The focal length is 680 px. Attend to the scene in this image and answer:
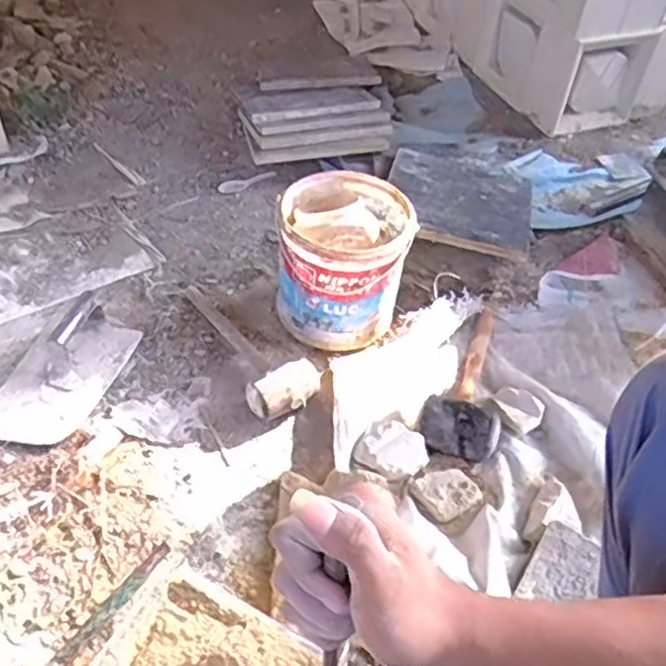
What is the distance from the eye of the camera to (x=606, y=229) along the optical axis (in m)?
1.219

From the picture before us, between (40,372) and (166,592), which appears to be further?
(40,372)

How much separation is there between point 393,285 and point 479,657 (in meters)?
0.686

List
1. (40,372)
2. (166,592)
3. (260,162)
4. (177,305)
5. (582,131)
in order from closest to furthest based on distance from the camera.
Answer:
(166,592)
(40,372)
(177,305)
(260,162)
(582,131)

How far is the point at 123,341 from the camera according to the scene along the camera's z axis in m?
0.983

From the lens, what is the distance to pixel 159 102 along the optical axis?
1448 millimetres

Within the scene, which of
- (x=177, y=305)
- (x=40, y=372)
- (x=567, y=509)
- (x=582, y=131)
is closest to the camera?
(x=567, y=509)

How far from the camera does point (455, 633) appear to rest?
0.333 meters

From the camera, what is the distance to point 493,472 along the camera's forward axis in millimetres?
850

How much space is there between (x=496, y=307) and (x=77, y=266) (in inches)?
26.68

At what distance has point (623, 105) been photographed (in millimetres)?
1428

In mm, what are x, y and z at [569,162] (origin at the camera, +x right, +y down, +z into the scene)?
(463, -335, 1337)

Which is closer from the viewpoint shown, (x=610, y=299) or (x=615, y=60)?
(x=610, y=299)

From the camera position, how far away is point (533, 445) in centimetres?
90.2

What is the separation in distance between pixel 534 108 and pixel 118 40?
3.227 ft

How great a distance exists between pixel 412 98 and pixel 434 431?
34.22 inches

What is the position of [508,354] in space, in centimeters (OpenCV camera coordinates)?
(25.9, 3.1, 100.5)

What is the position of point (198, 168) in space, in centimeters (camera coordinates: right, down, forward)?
(-25.2, -30.8, 128.4)

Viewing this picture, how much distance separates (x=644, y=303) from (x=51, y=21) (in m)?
1.468

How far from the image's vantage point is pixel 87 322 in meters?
0.988

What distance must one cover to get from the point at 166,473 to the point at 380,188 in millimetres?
484

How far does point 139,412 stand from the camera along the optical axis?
90.0 centimetres
